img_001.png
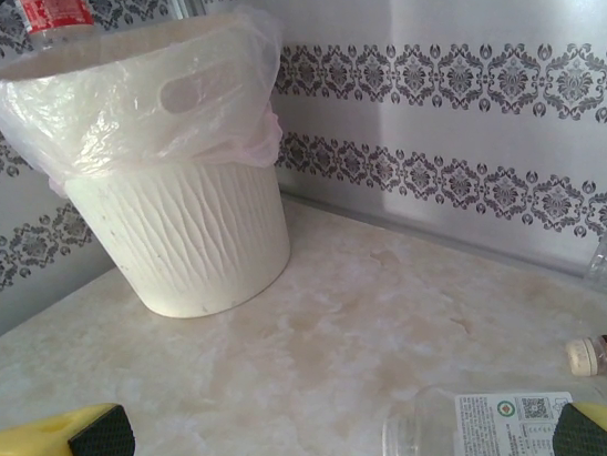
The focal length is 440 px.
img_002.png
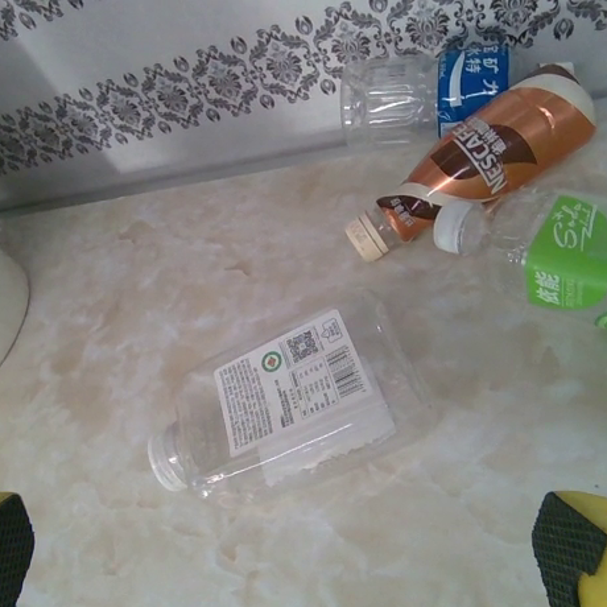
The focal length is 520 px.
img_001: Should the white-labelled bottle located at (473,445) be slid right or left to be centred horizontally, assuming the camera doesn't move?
left
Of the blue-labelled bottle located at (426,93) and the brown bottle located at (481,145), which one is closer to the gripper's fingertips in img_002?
the brown bottle
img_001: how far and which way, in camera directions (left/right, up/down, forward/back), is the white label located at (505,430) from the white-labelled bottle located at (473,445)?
1.0 inches right, 0.3 inches up, 0.2 inches forward
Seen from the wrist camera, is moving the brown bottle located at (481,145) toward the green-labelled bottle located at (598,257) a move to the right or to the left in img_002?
right
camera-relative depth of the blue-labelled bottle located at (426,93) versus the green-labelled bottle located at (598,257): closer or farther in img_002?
farther
